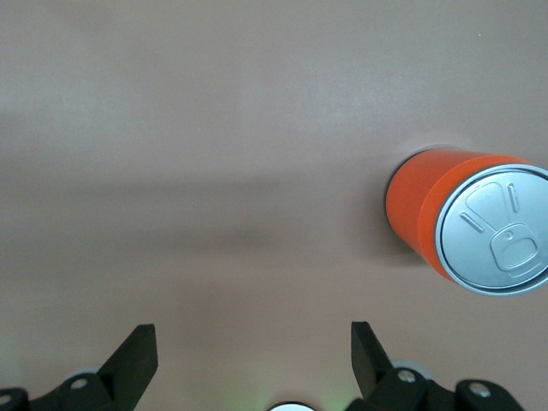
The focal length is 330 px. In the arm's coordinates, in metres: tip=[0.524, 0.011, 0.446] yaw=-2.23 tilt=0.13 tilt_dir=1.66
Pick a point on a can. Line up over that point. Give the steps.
Can: at (468, 210)
Going straight down, the gripper lands at: (290, 189)
Offset right in the picture ≈ 0.222 m
Offset up in the picture ≈ 0.005 m, after correcting for the viewing angle (in raw pixels, the point is below the landing spot)
Picture right, in the arm's axes = (cos(yaw), sin(yaw)) = (cos(-2.23), sin(-2.23)) = (-0.612, -0.790)
Picture up, in the arm's axes = (-sin(yaw), cos(yaw)) = (0.790, -0.612)
Move = offset right × picture right + offset up × picture up = 0.222 × (-0.612, -0.790) + 0.005 × (0.790, -0.612) = (-0.132, -0.178) m
Goal = tip + move = (0.524, 0.011) + (-0.132, -0.178) = (0.392, -0.167) m
Length of the move = √((-0.132)² + (-0.178)²) = 0.222 m
Lined up already (within 0.02 m)? 0.222 ≥ 0.02, so no
